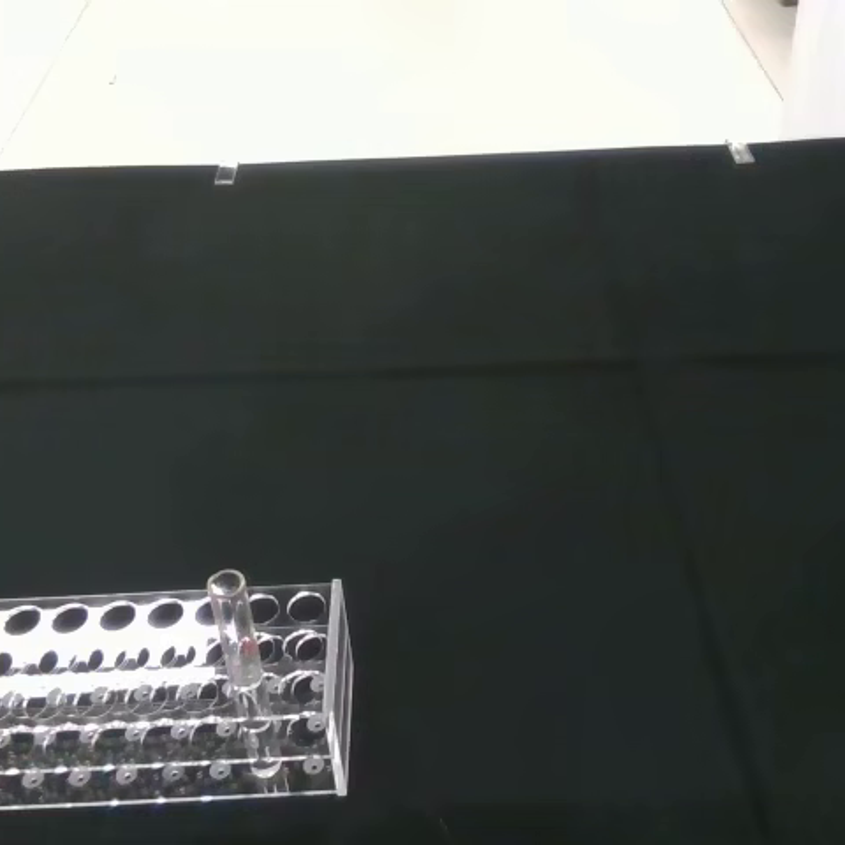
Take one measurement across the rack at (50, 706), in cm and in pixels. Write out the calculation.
Actual size ≈ 10.4 cm
Edge pixels: (116, 596), (124, 804)
Apparent size = sqrt((124 - 116)^2 + (804 - 596)^2) = 208 px
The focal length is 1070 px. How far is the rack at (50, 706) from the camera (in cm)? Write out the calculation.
Depth = focal length * actual size / apparent size = 1070 * 10.4 / 208 = 53.5 cm
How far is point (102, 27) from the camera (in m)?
2.71
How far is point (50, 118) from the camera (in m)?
2.33
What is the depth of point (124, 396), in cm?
78.1
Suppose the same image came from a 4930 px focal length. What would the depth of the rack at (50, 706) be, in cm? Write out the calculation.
Depth = focal length * actual size / apparent size = 4930 * 10.4 / 208 = 246.5 cm
